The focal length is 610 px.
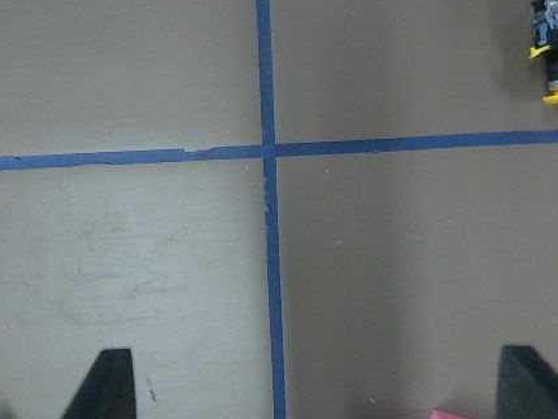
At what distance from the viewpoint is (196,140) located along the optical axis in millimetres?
453

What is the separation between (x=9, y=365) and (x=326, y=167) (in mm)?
295

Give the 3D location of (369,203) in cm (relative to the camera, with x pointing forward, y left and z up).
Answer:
(46.6, -6.9, 0.5)

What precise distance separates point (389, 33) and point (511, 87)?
0.10 metres

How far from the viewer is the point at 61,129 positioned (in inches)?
17.64

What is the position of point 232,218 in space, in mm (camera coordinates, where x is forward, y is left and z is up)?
(464, 35, -7)

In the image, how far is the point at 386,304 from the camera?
48.0cm

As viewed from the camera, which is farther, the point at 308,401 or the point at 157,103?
the point at 308,401

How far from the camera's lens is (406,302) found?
48.1cm

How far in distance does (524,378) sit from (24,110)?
1.350ft

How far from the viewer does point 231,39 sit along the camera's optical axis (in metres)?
0.44

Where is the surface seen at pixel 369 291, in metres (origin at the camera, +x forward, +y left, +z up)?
(0.478, -0.071, -0.064)

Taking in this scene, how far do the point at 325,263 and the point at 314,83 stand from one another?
0.452 feet

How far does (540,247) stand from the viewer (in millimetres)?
476

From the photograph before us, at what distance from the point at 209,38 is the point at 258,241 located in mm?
156

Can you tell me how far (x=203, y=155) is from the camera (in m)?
0.46

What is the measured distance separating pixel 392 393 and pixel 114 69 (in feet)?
1.09

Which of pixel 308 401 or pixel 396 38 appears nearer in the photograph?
pixel 396 38

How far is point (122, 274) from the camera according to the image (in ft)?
1.54

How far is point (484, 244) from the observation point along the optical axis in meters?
0.47

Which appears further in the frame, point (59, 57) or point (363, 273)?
point (363, 273)
